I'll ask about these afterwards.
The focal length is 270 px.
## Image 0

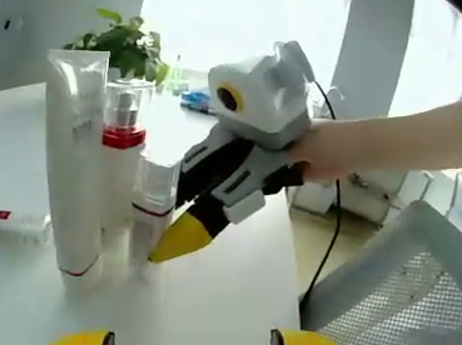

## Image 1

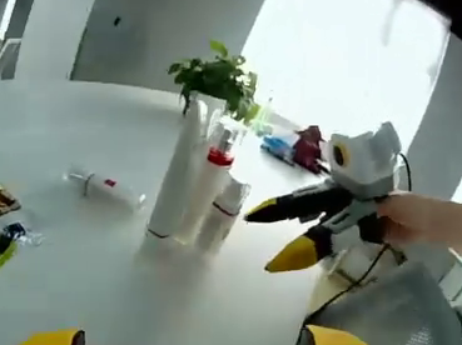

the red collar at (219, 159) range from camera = 29.7 centimeters
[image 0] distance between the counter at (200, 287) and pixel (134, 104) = 17.4 centimeters
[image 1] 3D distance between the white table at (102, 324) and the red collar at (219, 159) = 20.9 centimeters
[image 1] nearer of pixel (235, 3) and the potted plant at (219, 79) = the potted plant at (219, 79)
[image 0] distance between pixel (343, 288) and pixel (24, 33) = 341.0 centimeters
